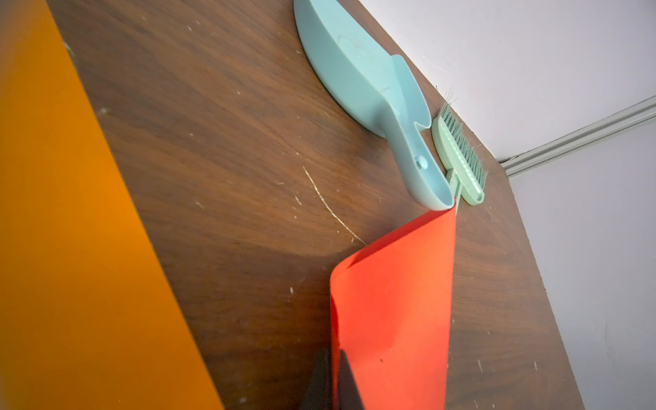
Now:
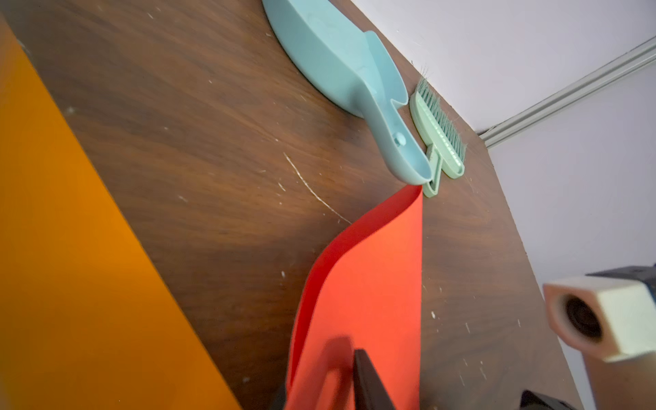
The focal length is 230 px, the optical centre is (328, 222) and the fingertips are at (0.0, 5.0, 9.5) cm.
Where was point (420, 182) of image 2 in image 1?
[441, 208]
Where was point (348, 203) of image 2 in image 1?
[363, 222]
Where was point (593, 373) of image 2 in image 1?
out of view
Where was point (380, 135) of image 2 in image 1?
[401, 157]
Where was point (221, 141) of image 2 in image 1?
[243, 150]
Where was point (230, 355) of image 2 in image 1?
[229, 372]
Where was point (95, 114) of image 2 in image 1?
[126, 116]
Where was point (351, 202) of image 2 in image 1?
[366, 221]
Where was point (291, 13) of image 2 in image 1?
[322, 33]
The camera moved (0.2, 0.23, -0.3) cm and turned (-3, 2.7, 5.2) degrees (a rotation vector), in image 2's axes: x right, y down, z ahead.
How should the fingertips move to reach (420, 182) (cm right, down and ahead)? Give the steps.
In image 1: (441, 208)
Lens distortion: small
With the camera's turn undone = (441, 208) rotated by (3, -2.7, -5.2) degrees = (426, 187)
Shift in x = 426 - 420 = 6 px, too small to triangulate
Depth ≈ 13.6 cm
Right of the camera ≈ 5.4 cm
Down from the camera ≈ -2.2 cm
Offset = (right, down, depth) - fingertips = (5.4, -2.2, 13.6) - (0.0, 5.0, 9.5) = (5.4, -7.2, 4.1) cm
Would the fingertips close on that exact spot? no
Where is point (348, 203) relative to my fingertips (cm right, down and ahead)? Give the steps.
In image 1: (363, 222)
Lens distortion: small
With the camera's turn undone = (363, 222) rotated by (3, -2.7, -5.2) degrees = (351, 207)
Shift in y = 207 - 203 = 4 px, too small to triangulate
Depth ≈ 15.2 cm
Right of the camera ≈ 1.3 cm
Down from the camera ≈ -1.1 cm
Offset = (right, down, depth) - fingertips = (1.3, -1.1, 15.2) - (0.0, 5.0, 9.5) = (1.3, -6.1, 5.7) cm
Would the fingertips close on that exact spot? no
